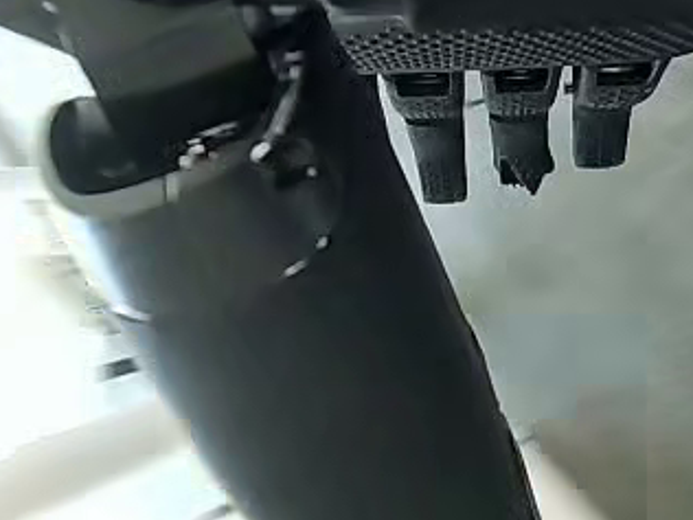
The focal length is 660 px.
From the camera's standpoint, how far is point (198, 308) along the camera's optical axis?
0.069 metres

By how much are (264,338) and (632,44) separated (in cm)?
4.9

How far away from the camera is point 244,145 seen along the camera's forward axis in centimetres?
6.3

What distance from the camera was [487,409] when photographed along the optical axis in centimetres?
8.8

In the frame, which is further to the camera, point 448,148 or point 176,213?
point 448,148

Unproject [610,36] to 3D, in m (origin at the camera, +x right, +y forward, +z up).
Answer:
(0.027, 0.064, 0.023)

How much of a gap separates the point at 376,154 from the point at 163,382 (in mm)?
34

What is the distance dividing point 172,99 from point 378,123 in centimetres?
2.1

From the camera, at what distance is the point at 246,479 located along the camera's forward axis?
82 millimetres

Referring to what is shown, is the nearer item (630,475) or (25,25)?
(25,25)

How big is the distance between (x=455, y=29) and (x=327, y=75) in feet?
0.043

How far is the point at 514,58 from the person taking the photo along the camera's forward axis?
0.236 feet

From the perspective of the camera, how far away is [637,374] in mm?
649

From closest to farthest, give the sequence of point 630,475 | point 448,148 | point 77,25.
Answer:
point 77,25 < point 448,148 < point 630,475

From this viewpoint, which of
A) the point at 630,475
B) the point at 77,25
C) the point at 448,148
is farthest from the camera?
the point at 630,475

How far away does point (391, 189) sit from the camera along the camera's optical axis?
0.072 metres

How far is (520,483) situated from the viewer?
9.7 cm

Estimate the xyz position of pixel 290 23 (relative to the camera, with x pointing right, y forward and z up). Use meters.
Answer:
(-0.005, 0.062, 0.022)

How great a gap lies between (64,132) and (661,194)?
24.62 inches

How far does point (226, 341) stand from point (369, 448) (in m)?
0.022

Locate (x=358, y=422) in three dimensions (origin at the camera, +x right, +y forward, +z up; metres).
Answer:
(0.002, 0.077, -0.019)

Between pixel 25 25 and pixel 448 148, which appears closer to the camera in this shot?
pixel 25 25

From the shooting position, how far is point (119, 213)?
0.208 ft
